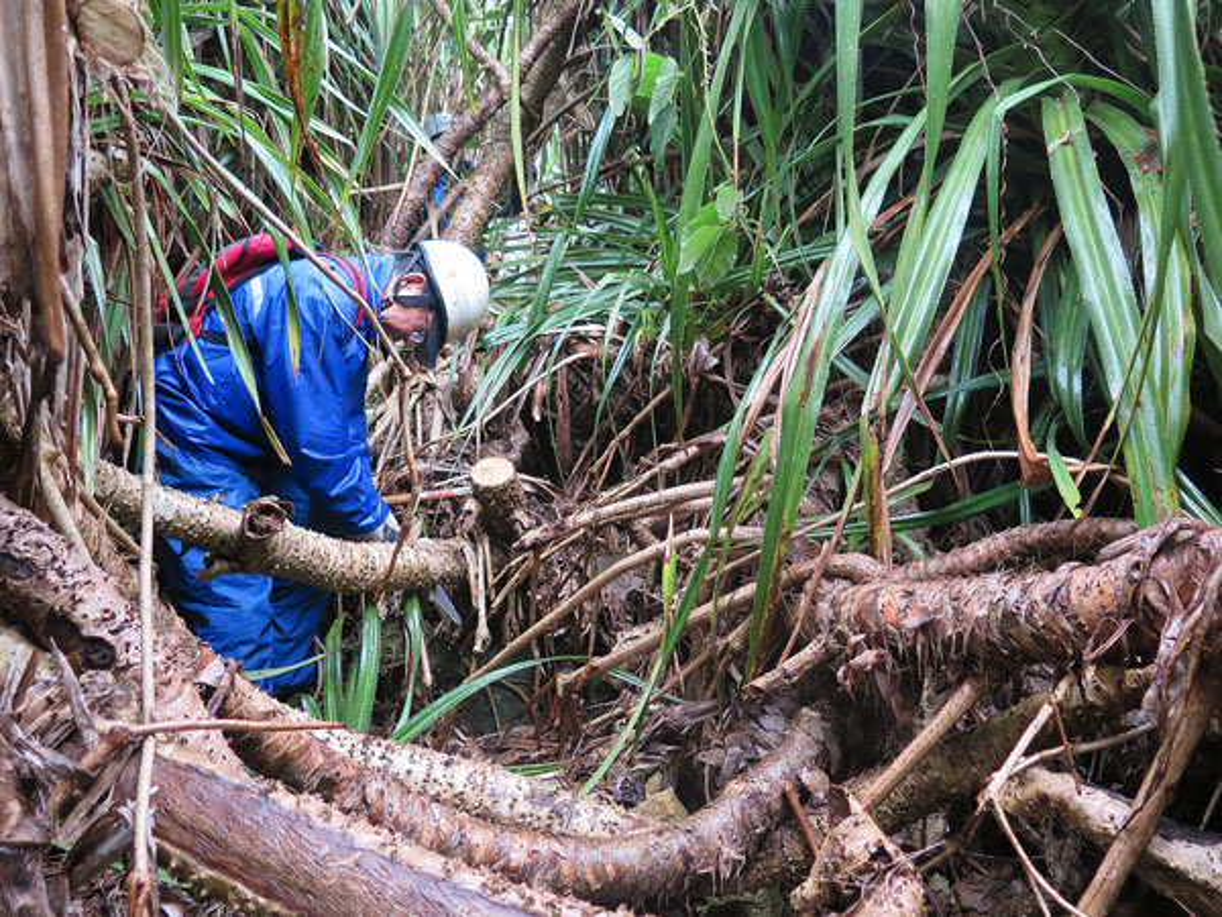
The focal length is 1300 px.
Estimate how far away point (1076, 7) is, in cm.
193.6
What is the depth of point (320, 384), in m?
2.73
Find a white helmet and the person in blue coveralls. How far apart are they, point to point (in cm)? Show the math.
White helmet: pixel (455, 292), depth ≈ 287.6 cm
Person in blue coveralls: pixel (300, 424), depth ≈ 270.7 cm
Difference in the image plane ≈ 42.2 cm
Depth difference = 287.6 − 270.7 = 16.9 cm
Distance = √(difference in the image plane² + depth difference²) = √(42.2² + 16.9²) = 45.5 cm
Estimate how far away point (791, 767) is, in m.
1.81
